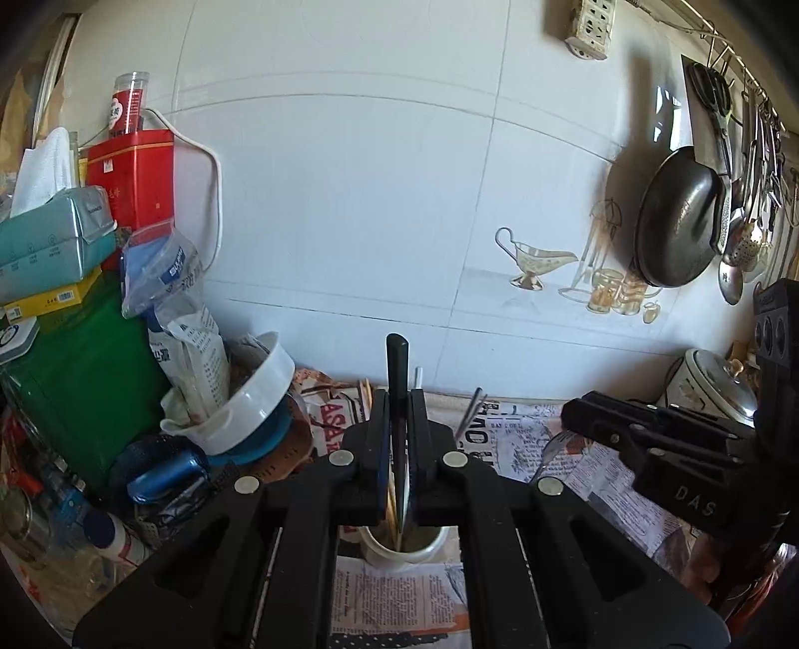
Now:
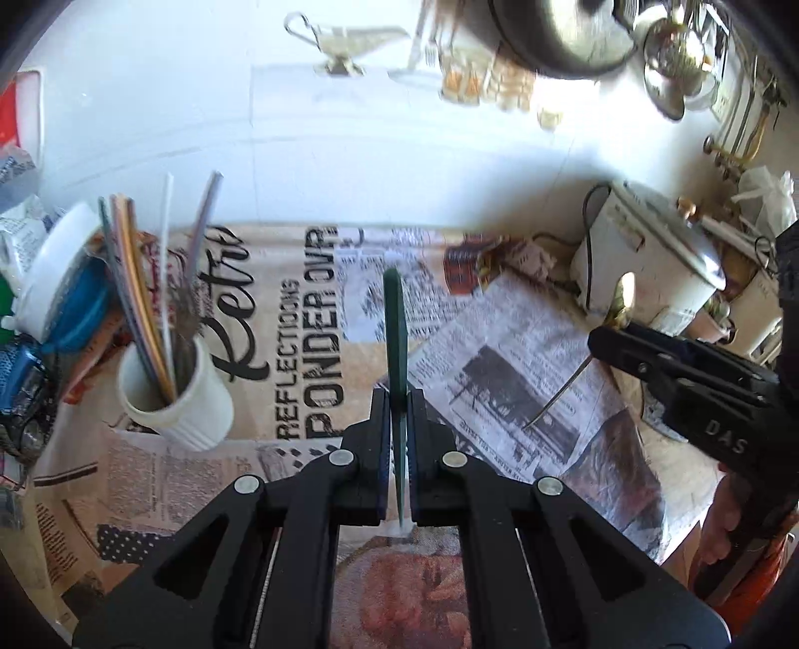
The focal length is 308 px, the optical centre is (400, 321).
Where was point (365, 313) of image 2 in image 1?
[514, 470]
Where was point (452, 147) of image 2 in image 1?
[585, 344]
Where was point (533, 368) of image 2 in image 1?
[621, 506]
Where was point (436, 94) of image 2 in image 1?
[584, 305]
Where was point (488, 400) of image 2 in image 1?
hidden
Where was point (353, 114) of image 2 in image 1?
[528, 319]
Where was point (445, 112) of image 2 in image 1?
[587, 318]
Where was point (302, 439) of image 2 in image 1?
hidden
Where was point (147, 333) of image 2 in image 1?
[388, 490]
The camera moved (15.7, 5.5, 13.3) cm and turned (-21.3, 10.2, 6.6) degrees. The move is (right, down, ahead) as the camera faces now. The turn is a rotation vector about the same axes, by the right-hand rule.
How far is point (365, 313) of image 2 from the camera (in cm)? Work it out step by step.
Same point in image 1: (514, 470)
Lens distortion: too large to triangulate
Estimated depth ≈ 37.4 cm
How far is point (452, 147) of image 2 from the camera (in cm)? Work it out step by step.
Same point in image 1: (585, 344)
Lens distortion: too large to triangulate
Estimated depth ≈ 34.7 cm
